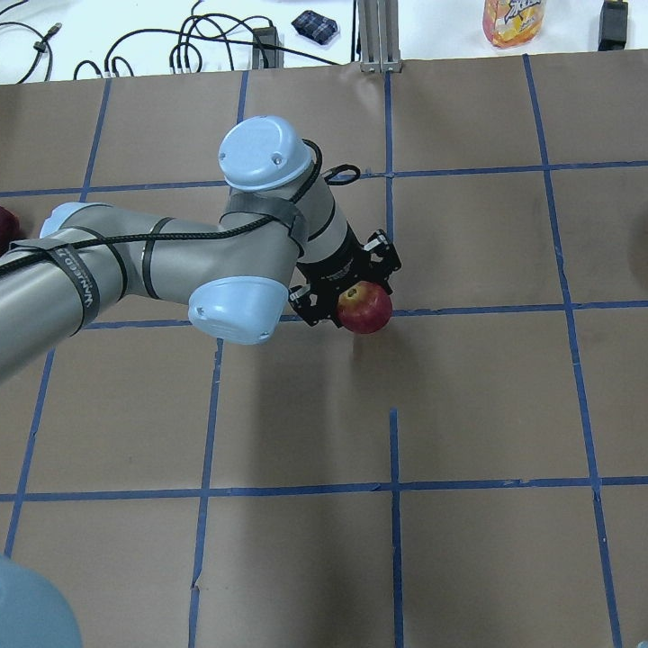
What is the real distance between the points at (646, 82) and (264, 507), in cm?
89.0
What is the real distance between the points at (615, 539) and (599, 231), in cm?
42.9
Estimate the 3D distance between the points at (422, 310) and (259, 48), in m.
0.636
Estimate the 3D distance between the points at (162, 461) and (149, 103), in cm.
62.5
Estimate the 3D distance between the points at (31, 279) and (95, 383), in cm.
46.0
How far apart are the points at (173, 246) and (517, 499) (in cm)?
50.4
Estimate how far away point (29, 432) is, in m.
0.839
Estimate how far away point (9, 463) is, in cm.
82.7
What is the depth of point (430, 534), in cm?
76.2
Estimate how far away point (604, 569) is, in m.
0.736
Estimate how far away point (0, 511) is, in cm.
79.9
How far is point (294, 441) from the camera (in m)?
0.818
